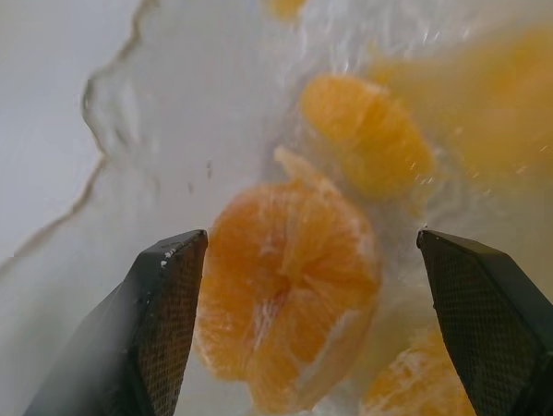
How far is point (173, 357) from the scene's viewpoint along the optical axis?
0.242ft

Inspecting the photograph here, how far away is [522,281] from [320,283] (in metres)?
0.04

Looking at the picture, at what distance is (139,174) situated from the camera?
138mm

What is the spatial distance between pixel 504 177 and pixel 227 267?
8.4cm

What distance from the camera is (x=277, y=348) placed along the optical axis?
9.0 cm

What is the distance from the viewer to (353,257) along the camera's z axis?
0.09 meters

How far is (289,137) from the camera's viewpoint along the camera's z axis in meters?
0.12

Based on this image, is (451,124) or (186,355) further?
(451,124)

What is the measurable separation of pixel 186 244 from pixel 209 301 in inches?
0.82

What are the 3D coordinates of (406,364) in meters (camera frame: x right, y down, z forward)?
(0.035, 0.042, 0.097)

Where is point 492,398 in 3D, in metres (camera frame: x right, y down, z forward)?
(0.041, 0.036, 0.067)

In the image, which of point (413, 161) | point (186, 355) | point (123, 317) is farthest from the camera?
point (413, 161)

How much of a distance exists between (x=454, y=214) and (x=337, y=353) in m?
0.05

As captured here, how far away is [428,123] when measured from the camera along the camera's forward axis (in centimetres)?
11.0

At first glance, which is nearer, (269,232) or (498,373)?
(498,373)

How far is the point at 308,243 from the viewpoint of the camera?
3.68 inches

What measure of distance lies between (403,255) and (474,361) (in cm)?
3.8

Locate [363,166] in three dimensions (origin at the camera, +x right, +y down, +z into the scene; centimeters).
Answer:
(2.6, -1.2, 11.0)

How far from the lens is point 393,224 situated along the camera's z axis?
109mm

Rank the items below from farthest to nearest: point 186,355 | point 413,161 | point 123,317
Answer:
point 413,161
point 186,355
point 123,317

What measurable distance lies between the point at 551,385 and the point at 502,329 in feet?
0.04

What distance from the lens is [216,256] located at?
4.01 inches
